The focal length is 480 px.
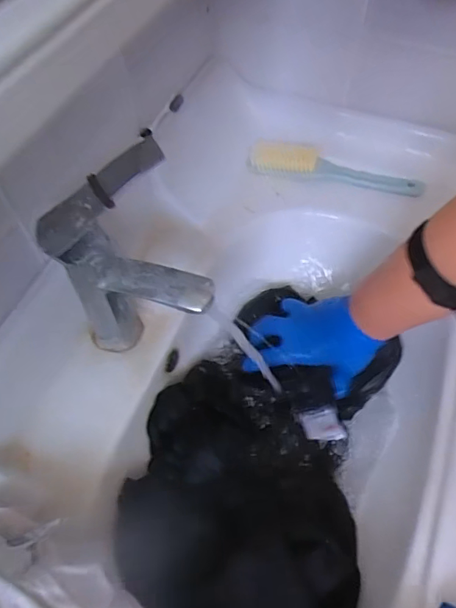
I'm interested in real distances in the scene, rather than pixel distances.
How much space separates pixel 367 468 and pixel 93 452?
0.30 metres

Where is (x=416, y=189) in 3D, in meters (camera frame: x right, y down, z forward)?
(0.255, -0.155, 0.646)

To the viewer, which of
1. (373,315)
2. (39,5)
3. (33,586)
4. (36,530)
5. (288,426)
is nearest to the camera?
(39,5)

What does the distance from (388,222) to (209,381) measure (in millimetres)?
322

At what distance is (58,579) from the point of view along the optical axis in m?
0.34

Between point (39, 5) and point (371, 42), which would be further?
point (371, 42)

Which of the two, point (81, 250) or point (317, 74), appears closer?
point (81, 250)

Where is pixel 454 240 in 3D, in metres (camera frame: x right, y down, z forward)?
(0.181, -0.050, 0.382)

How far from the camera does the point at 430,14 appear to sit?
57.3cm

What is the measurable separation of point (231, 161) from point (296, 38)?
7.44 inches

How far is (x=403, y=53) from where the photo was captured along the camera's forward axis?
0.62 m

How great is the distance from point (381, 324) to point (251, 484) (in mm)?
223

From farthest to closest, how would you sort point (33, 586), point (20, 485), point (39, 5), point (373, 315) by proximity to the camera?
point (373, 315) > point (20, 485) > point (33, 586) > point (39, 5)

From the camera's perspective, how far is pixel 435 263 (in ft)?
1.33

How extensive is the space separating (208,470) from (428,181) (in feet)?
1.53

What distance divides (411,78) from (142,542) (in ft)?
2.12

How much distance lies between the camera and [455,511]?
440 millimetres

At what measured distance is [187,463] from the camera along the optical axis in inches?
20.42

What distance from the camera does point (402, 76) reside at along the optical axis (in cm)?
63.7

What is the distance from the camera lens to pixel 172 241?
60.5 centimetres

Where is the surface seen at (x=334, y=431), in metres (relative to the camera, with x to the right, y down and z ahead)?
(0.124, 0.149, 0.556)

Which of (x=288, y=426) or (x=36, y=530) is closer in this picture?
(x=36, y=530)

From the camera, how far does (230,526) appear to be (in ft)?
1.63
